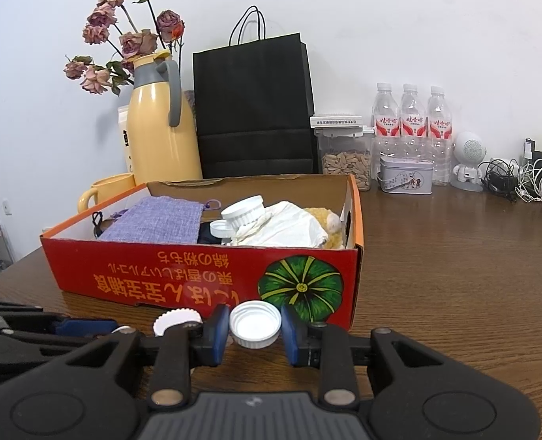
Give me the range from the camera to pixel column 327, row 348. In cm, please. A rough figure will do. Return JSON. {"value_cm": 8}
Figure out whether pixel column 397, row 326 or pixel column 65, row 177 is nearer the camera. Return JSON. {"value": "pixel column 397, row 326"}
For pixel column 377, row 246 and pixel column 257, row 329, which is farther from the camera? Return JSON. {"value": "pixel column 377, row 246"}
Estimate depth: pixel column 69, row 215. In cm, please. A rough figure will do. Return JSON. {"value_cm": 99}
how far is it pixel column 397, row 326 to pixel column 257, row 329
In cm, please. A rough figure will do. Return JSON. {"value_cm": 14}
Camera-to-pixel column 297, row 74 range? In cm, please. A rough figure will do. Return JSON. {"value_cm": 53}
